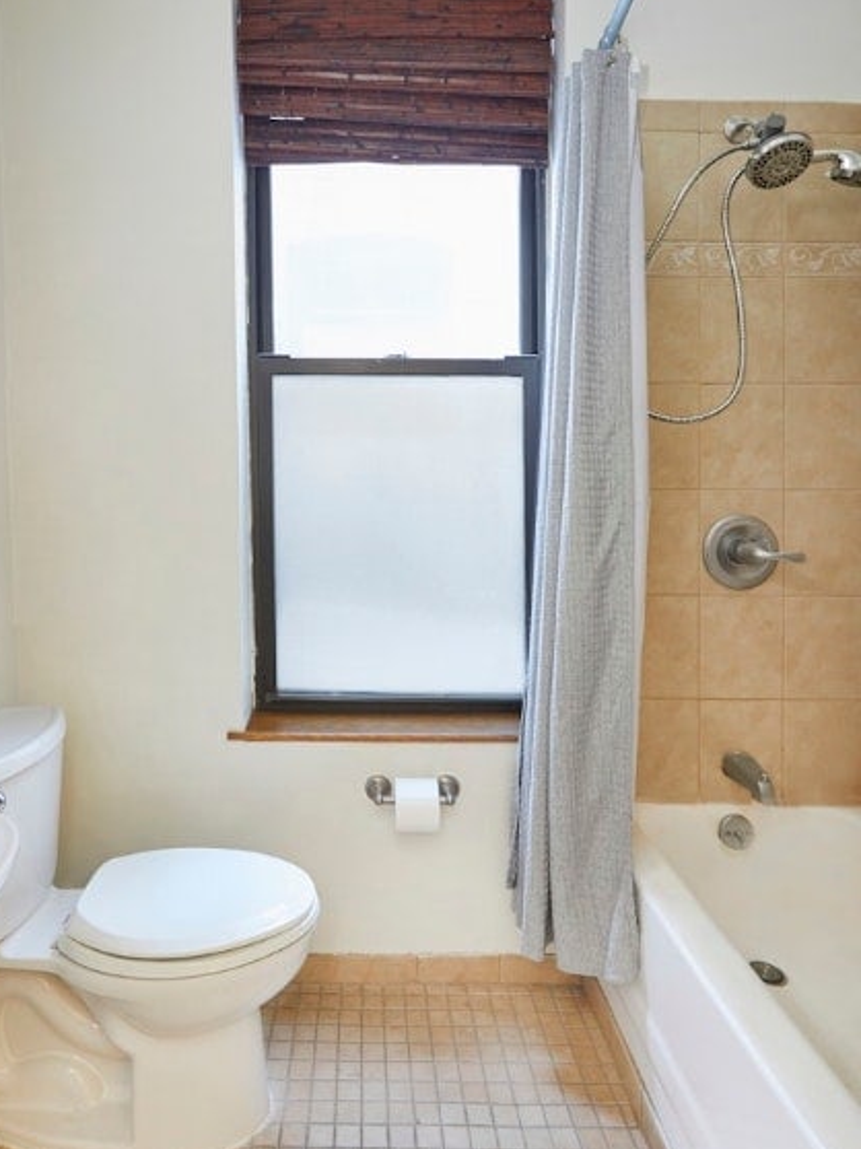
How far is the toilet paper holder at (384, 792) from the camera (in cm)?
185.0
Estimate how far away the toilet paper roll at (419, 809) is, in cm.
176.7
